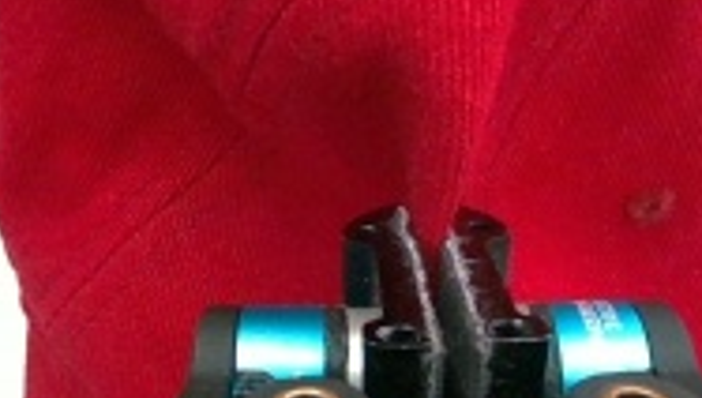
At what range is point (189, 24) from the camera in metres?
0.110

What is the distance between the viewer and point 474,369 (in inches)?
3.23

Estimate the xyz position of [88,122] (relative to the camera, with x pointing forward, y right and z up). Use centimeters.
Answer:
(13.0, -4.2, 1.2)

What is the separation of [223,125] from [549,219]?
5.7 centimetres

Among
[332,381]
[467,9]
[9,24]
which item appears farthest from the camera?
[9,24]

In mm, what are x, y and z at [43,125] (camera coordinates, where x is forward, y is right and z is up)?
(133, -50, 12)

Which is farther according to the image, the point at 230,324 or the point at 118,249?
the point at 118,249

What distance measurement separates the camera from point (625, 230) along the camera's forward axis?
0.139m

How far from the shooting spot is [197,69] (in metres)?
0.117

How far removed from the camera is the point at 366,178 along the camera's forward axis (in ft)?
0.382

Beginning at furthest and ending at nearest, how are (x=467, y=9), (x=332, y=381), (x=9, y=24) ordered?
(x=9, y=24) → (x=467, y=9) → (x=332, y=381)

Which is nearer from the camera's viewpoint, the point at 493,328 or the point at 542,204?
the point at 493,328

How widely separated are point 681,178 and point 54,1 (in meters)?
0.101

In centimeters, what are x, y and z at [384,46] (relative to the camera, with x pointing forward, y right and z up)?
(10.1, 0.4, 1.8)

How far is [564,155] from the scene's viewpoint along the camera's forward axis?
133mm

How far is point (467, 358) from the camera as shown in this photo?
8.4 centimetres

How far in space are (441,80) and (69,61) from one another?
59 millimetres

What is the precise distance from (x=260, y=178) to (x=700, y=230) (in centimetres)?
7.3

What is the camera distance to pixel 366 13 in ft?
0.323

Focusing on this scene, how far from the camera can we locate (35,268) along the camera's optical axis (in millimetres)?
142

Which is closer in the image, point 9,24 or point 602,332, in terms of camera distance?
point 602,332

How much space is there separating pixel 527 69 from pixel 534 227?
0.101ft

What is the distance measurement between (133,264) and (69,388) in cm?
3.7
